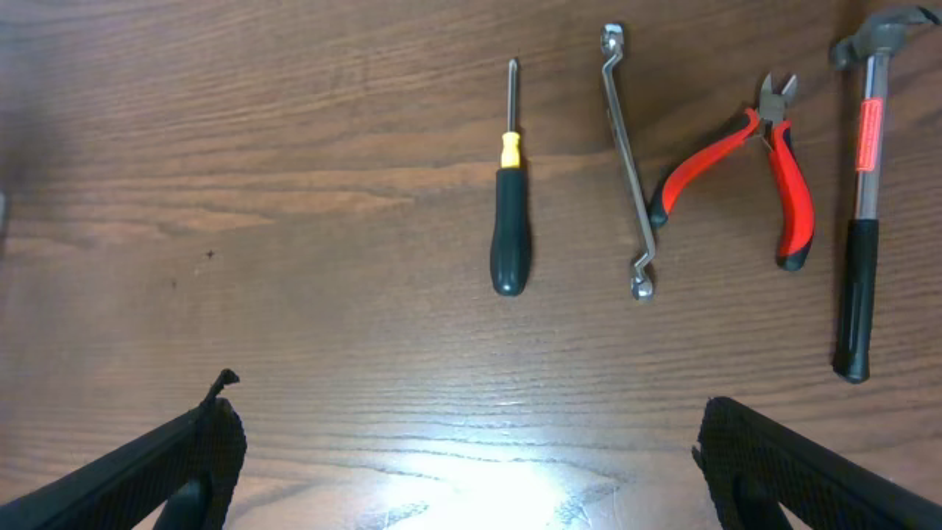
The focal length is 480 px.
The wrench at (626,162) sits 226 mm from the gripper's fingertips.
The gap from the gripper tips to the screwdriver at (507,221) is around 199 mm.
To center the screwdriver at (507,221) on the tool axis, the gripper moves 23 mm to the right and 24 mm down.
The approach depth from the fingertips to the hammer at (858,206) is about 155 mm.
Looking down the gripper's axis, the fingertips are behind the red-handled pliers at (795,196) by 171 mm.
